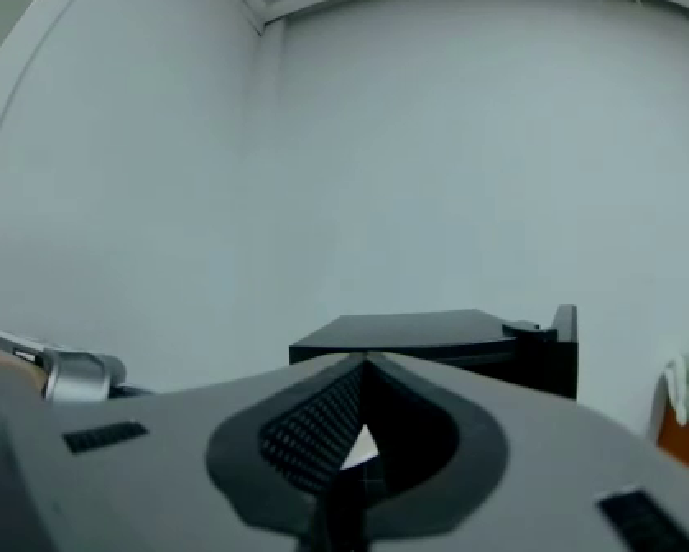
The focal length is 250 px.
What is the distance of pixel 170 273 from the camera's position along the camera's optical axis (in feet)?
2.39

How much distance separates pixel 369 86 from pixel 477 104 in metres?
0.45

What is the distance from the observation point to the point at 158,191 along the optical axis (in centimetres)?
65.9

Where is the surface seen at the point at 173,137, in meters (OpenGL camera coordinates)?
(-0.592, 0.436, -0.668)

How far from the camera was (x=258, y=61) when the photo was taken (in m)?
0.94

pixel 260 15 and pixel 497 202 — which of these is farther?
pixel 260 15

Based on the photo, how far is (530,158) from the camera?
659 millimetres

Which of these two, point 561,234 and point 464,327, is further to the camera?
point 561,234

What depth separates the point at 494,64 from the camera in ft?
2.17

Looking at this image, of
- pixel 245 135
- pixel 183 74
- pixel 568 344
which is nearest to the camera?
pixel 568 344

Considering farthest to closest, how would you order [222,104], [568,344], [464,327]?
[222,104], [464,327], [568,344]

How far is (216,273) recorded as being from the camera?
910 millimetres

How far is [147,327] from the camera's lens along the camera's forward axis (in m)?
0.65

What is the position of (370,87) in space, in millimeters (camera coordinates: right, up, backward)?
(95, 764, -822)

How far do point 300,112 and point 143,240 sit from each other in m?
0.78

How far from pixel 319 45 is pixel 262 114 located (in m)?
0.47

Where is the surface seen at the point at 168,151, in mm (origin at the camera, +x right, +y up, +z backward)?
(-592, 378, -664)

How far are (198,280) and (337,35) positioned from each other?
4.174 feet

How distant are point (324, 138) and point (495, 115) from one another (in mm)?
676

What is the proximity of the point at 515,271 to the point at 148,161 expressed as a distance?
1.22 meters

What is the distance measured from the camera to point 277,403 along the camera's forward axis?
7.3 centimetres

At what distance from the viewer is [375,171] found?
0.83 meters

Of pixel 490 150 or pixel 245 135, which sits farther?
pixel 245 135
